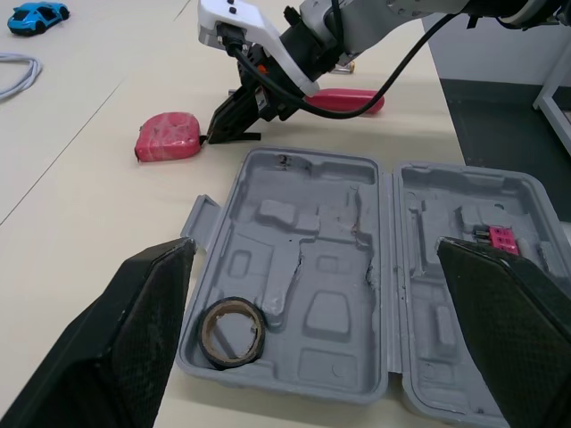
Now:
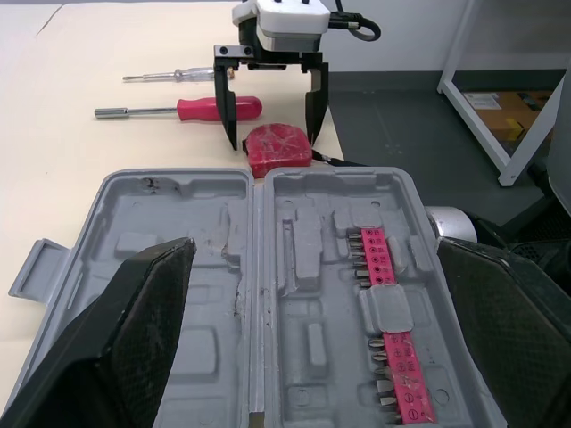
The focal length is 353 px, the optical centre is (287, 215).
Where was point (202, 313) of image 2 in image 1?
[333, 281]
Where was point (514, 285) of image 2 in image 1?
on the gripper
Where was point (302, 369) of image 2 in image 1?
[430, 346]
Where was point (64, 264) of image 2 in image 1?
[218, 219]
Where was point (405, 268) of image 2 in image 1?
hidden
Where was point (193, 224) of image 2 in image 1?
[322, 201]
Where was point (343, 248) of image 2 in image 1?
hidden
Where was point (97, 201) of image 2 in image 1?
[241, 169]
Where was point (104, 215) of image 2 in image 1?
[245, 183]
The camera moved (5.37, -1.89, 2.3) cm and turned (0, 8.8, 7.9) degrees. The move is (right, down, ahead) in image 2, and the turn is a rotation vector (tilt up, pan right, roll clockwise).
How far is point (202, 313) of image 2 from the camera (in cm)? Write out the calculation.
In image 1: (333, 281)
Lens distortion: small
Without the rotation = (333, 281) rotated by (0, -8.8, -7.9) degrees = (287, 277)
Disparity in x = 287 - 202 = 85 px
Pixels from centre = 287 - 287 = 0 px
Depth = (focal length · move right - pixels from centre · move ahead) / disparity = (353 · 5.37 - 0 · 2.3) / 85 = (1895.61 - 0) / 85 = 1895.61 / 85 = 22.3 cm
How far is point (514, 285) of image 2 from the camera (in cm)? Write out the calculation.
In image 1: it moves with the camera, so can't triangulate
Estimated depth ≈ 6.8 cm
